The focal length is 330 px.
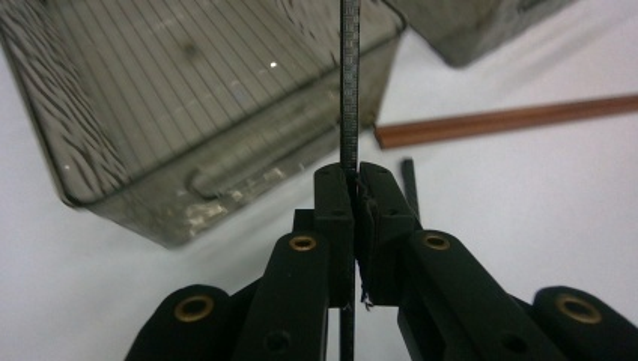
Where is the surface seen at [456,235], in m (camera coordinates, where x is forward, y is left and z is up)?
(0.184, -0.078, -0.031)

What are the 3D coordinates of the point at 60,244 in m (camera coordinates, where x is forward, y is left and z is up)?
(0.185, 0.147, -0.036)

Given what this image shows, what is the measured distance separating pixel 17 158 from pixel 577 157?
355mm

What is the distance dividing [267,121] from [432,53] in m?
0.163

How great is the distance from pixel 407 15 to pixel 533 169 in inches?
5.48

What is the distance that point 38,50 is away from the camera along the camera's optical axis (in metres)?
0.178

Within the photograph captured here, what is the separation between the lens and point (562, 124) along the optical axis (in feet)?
0.697

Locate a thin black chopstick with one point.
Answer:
[348, 83]

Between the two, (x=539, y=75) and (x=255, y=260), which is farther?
(x=539, y=75)

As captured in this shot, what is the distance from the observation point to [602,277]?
0.573 ft

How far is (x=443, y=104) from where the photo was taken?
22.0 cm

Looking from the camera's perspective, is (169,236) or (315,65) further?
(315,65)

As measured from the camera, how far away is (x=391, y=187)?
0.092 meters

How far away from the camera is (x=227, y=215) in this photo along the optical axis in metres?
0.185

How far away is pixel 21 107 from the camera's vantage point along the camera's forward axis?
0.224 metres

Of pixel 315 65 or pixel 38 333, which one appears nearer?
pixel 38 333

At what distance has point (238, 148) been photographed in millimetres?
137

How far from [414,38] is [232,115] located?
14.6cm
